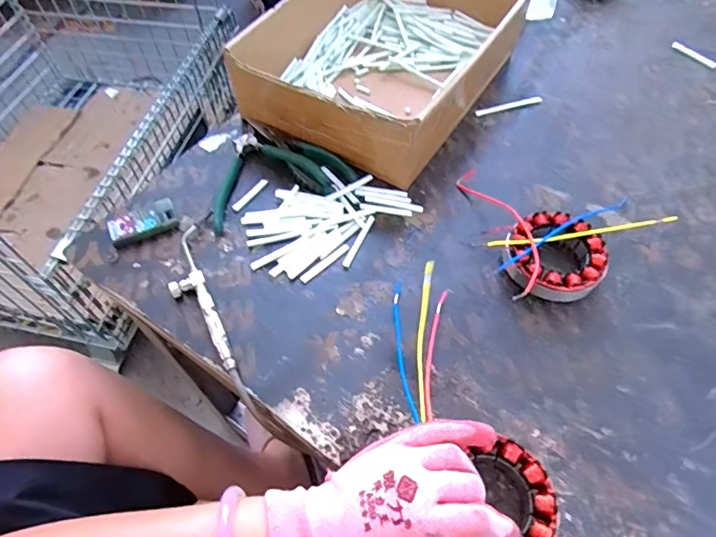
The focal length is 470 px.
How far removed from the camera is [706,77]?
0.63 meters

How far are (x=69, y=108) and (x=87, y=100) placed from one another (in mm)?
56

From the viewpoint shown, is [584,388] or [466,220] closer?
[584,388]

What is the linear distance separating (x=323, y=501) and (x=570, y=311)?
0.27 meters

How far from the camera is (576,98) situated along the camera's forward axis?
60.5 cm

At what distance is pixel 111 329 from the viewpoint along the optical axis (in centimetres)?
91.7

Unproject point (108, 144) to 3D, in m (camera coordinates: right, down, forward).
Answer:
(-0.674, -0.336, 1.236)

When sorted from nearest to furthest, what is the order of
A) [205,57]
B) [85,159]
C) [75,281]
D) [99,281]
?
1. [99,281]
2. [75,281]
3. [205,57]
4. [85,159]

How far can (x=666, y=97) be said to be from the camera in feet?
1.99

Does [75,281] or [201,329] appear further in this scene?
[75,281]

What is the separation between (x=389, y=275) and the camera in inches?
17.72

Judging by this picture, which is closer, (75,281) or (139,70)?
(75,281)

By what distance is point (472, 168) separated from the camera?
0.52 metres

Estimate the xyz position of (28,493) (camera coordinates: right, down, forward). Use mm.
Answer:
(-267, 182, 369)

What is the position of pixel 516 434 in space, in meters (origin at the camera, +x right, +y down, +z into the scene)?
(0.123, 0.129, 0.371)

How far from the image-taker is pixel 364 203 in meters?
0.49

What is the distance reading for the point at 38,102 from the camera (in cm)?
135.2

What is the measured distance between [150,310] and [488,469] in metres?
0.32

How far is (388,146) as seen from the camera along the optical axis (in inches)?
18.54

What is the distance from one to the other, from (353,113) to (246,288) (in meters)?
0.20

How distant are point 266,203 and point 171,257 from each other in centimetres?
11.1

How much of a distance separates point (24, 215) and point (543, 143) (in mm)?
1166

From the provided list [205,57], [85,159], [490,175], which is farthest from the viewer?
[85,159]
